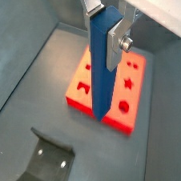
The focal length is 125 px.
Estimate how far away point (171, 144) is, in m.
0.34
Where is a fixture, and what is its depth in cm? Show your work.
Location: (48, 156)
Edge pixels: (32, 156), (70, 166)
Size in pixels = √((70 − 32)² + (166 − 156)²) = 39 px
Actual size ≈ 11.8 cm
Depth = focal length × actual size / size in pixels = 125 × 11.8 / 39 = 37.8 cm
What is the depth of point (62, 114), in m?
0.43
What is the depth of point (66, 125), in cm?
41.7
